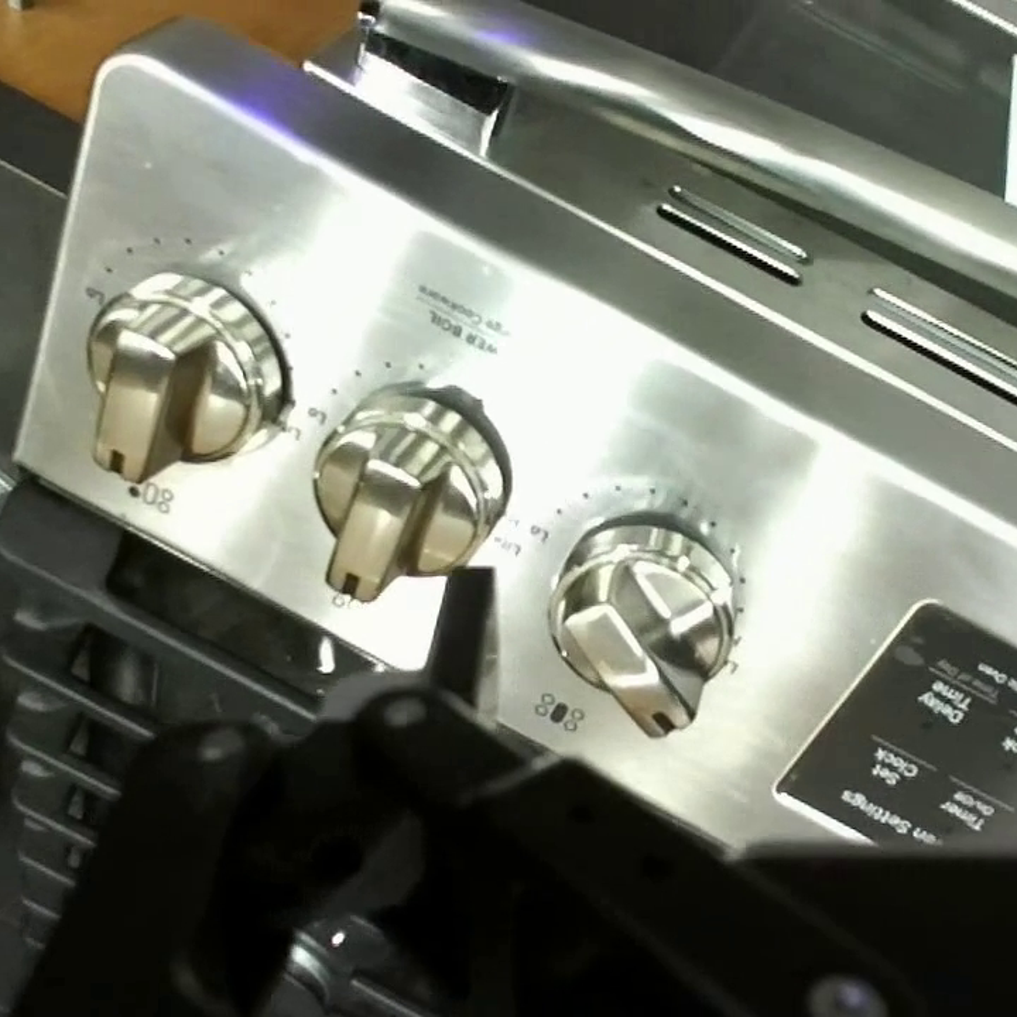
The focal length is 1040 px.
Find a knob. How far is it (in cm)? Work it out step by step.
Position in the image: (188, 369)
Edges: (149, 276), (204, 461)
Size in the image = sqrt((204 - 149)^2 + (461 - 276)^2) = 193 px
True size ≈ 5.1 cm
Distance = focal length * true size / size in the image = 1040 * 5.1 / 193 = 27.5 cm
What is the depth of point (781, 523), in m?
0.275
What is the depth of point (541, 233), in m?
0.265
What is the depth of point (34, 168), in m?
0.362
